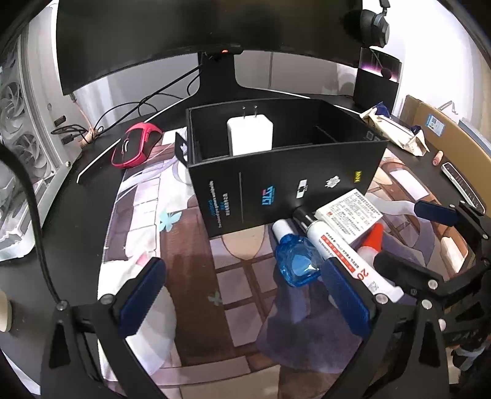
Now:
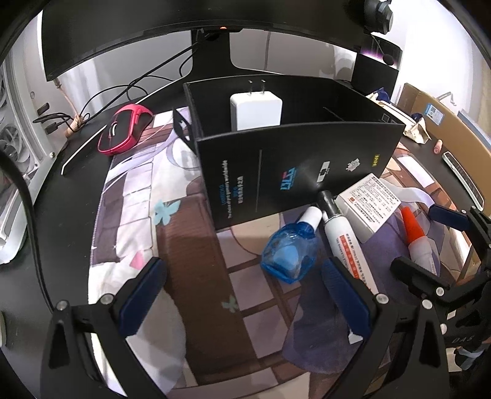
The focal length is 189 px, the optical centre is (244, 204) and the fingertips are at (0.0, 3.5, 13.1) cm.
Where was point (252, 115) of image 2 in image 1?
[245, 138]
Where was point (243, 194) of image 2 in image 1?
[229, 208]
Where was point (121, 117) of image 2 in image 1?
[133, 135]
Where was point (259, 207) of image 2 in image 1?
[245, 219]
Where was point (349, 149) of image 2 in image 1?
[330, 168]
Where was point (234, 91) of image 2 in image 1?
[231, 115]
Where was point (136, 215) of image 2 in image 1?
[143, 222]
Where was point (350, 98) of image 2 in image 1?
[337, 118]
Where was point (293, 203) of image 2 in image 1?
[276, 216]
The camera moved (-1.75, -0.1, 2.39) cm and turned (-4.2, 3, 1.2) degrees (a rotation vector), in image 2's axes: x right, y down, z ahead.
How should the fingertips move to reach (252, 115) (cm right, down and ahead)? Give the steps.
Match in image 1: (245, 138)
Lens distortion: small
Corrected for the turn = (245, 138) rotated by (4.2, -3, -1.2) degrees = (233, 122)
Disparity in x = 233 − 252 = -19 px
Pixels from centre = 233 − 244 = -11 px
Depth = (focal length × move right − pixels from centre × move ahead) / disparity = (189 × (-1.75) − (-11) × 2.39) / (-19) = (-330.75 − (-26.29)) / (-19) = -304.46 / (-19) = 16.0 cm
Right of the camera ≈ 0.8 cm
Down from the camera ≈ -8.1 cm
Offset = (right, down, depth) − fingertips = (0.8, -8.1, 16.0) − (0.0, 3.5, 13.1) = (0.8, -11.6, 2.9) cm
Is that point where the fingertips would close? no
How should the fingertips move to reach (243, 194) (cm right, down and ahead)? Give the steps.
Match in image 1: (229, 208)
Lens distortion: small
Corrected for the turn = (229, 208) rotated by (4.2, -3, -1.2) degrees = (219, 195)
Disparity in x = 219 − 243 = -24 px
Pixels from centre = 219 − 244 = -25 px
Depth = (focal length × move right − pixels from centre × move ahead) / disparity = (189 × (-1.75) − (-25) × 2.39) / (-24) = (-330.75 − (-59.75)) / (-24) = -271 / (-24) = 11.3 cm
Right of the camera = (x − centre x) × depth / focal length = (243 − 244) × 11.3 / 189 = -0.1 cm
Down from the camera = (y − centre y) × depth / focal length = (194 − 204) × 11.3 / 189 = -0.6 cm
Offset = (right, down, depth) − fingertips = (-0.1, -0.6, 11.3) − (0.0, 3.5, 13.1) = (-0.1, -4.1, -1.8) cm
Is that point where the fingertips would close? no
